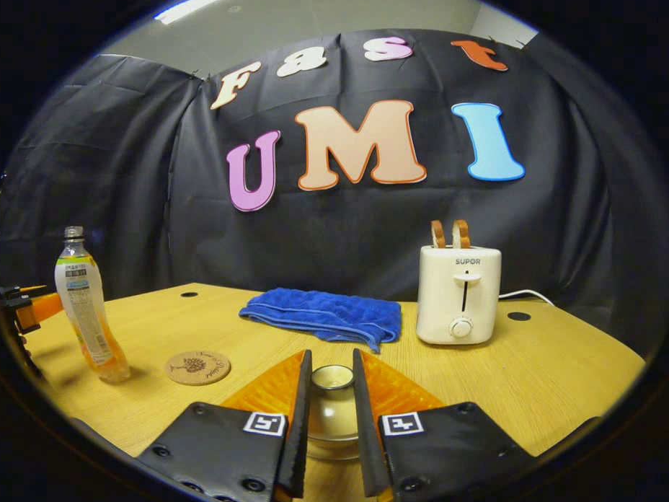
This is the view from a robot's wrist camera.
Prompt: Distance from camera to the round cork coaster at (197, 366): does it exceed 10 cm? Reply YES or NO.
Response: YES

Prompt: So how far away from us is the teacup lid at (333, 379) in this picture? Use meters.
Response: Approx. 0.117 m

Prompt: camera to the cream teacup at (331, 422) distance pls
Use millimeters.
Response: Approx. 84 mm

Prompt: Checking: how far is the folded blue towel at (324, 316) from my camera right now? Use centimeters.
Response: Approx. 41.4 cm

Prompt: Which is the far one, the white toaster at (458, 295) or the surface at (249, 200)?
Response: The surface at (249, 200)

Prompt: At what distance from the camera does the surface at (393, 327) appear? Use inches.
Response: Approx. 15.1 in

